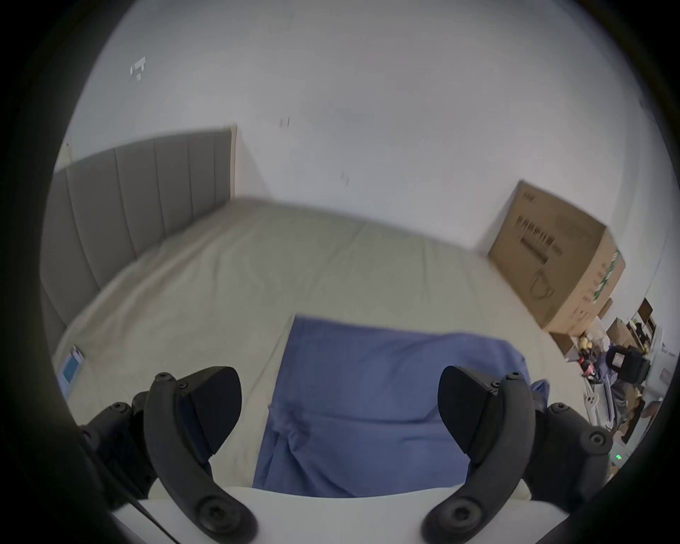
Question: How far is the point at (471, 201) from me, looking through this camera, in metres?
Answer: 0.865 metres.

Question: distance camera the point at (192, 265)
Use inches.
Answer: 17.7 inches.

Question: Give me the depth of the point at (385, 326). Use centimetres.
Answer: 42.7 centimetres.

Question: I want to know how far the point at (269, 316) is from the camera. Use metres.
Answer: 0.389 metres.

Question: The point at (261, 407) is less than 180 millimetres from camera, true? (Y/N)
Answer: N.

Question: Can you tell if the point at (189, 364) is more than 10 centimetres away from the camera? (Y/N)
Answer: Y.

